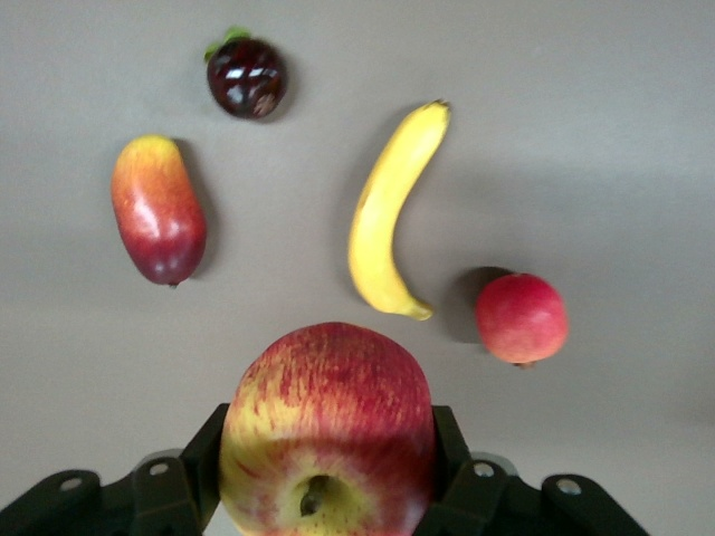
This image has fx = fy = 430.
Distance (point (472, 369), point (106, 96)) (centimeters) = 41
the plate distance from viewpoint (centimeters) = No plate in view.
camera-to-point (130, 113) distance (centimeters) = 36
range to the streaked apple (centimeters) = 11
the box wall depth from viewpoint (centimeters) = Not in this picture.
